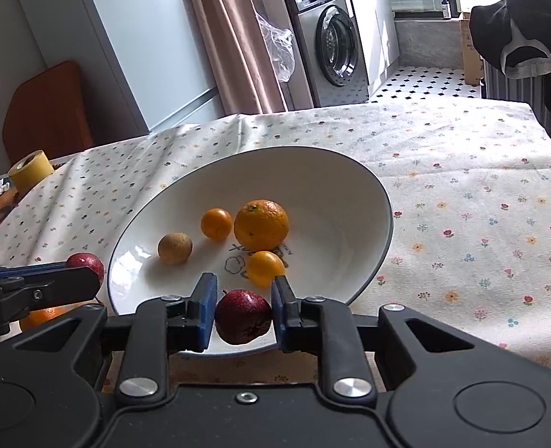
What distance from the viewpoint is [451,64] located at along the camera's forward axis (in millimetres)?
2218

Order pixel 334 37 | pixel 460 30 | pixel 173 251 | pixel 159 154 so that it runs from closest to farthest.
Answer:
pixel 173 251, pixel 159 154, pixel 334 37, pixel 460 30

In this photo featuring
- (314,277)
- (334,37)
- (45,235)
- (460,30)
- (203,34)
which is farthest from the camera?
(460,30)

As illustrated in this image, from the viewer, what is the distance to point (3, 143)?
1075mm

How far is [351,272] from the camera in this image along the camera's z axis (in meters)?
0.218

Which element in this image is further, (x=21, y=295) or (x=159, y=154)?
(x=159, y=154)

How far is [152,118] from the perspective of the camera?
103.3 cm

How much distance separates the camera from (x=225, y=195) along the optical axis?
1.059ft

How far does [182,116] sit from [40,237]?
846 millimetres

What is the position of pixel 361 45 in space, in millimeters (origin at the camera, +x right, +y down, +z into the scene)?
(523, -1038, 1920)

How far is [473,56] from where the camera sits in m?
1.849

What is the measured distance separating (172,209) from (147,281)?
7.6cm

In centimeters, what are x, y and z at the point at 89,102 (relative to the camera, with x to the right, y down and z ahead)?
(-63.7, -41.2, 108.7)

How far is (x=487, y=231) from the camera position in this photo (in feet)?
0.765

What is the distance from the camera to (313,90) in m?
1.643

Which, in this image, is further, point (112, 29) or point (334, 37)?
point (334, 37)

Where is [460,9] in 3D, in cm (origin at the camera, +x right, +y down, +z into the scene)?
(135.5, -147.4, 201.2)

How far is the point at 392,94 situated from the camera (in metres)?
2.122

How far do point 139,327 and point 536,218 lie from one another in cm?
27.7

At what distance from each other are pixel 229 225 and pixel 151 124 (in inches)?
34.24

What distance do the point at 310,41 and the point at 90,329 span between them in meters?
1.713

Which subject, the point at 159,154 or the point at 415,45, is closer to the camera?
the point at 159,154

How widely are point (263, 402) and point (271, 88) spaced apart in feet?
4.502
